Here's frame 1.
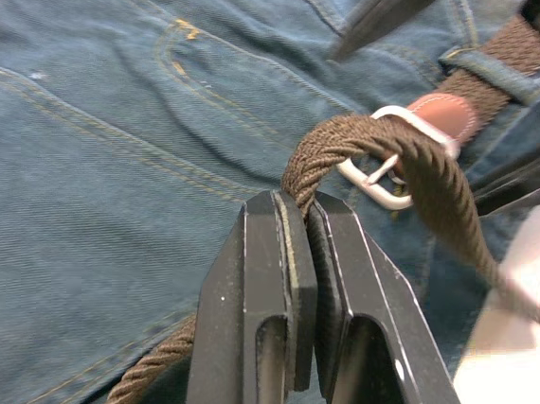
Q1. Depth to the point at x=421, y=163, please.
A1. ~4 in

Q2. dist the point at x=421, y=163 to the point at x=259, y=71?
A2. ~6 in

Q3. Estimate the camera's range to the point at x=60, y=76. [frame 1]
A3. ~8 in

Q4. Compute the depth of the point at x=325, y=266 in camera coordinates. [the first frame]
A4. ~3 in

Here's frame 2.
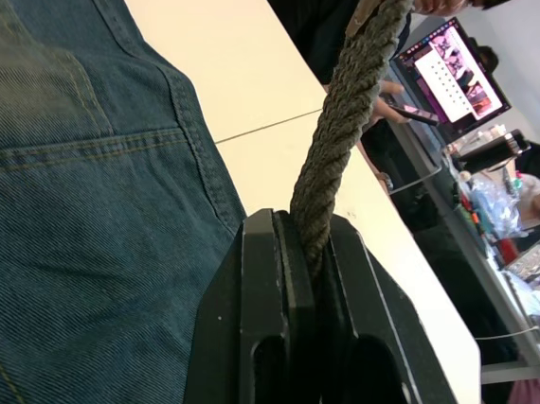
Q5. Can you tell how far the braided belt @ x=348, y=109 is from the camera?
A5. ~3 in

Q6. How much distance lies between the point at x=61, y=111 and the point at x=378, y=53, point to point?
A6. ~7 in

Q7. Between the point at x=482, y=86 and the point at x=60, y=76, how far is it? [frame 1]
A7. ~9 in

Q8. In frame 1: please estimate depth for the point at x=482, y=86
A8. ~8 in

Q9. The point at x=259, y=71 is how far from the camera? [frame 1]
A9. ~8 in

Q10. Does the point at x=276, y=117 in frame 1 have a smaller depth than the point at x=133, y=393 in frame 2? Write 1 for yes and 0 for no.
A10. 0

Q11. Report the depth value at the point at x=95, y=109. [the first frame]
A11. ~8 in

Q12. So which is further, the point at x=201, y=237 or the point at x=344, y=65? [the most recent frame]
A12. the point at x=201, y=237

